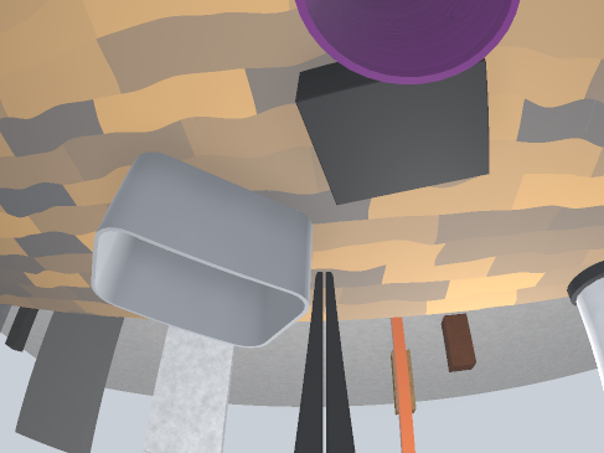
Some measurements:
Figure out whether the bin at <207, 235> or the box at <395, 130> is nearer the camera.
The box.
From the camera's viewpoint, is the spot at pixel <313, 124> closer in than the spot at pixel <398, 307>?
Yes.
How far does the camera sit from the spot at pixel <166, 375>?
Approx. 2.244 metres.
